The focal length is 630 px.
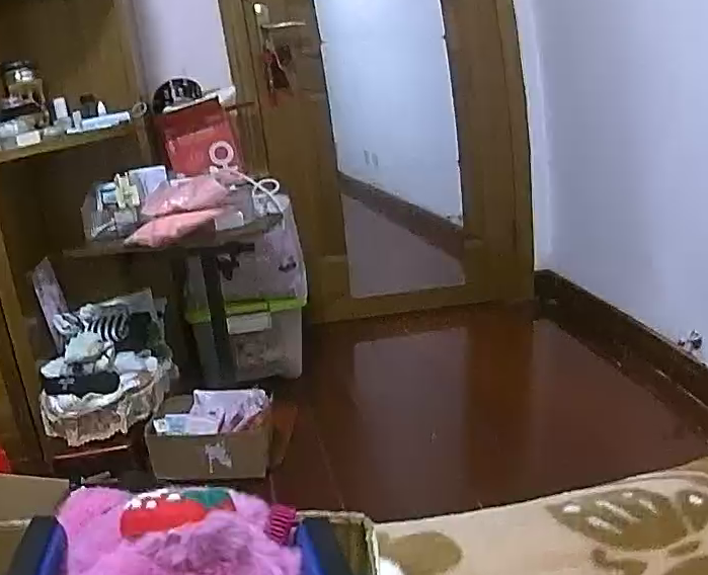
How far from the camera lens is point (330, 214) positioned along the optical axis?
1.893 metres

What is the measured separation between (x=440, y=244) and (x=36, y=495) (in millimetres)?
1569

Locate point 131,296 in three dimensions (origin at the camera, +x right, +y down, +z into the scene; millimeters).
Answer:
(-520, 15, 1404)

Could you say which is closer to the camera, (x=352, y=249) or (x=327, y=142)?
(x=327, y=142)

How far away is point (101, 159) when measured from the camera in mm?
1334

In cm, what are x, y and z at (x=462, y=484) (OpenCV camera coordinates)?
(23.1, 38.2, 120.7)

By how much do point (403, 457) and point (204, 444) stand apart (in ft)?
1.424

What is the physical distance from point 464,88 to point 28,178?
4.284 ft

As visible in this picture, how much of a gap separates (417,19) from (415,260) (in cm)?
77.4

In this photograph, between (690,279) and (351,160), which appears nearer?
(690,279)

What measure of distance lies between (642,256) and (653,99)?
0.419 metres

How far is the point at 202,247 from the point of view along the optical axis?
3.636 ft

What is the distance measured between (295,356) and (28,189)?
76.7 cm

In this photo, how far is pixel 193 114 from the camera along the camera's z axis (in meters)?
1.551

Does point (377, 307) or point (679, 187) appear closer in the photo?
point (679, 187)

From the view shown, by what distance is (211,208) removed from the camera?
1.077 m

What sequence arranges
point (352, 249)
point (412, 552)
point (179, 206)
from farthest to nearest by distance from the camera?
point (352, 249) > point (179, 206) > point (412, 552)

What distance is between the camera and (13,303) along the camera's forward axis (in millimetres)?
1148

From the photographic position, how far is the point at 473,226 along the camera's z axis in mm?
2028

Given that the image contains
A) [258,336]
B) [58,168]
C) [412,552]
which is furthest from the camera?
[258,336]

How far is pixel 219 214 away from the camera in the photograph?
3.558ft

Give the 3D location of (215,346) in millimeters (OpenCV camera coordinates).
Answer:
(-289, 123, 1279)

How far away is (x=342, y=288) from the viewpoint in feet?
6.450
